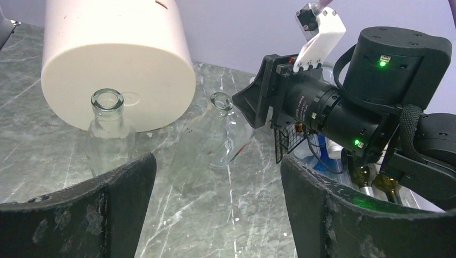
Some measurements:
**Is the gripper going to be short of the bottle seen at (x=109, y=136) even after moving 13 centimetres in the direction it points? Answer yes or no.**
no

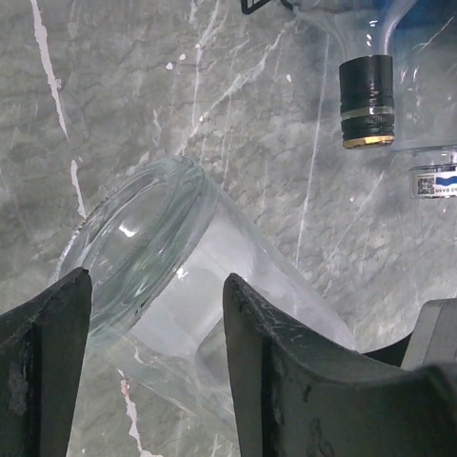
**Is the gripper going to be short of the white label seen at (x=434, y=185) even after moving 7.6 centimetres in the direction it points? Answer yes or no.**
yes

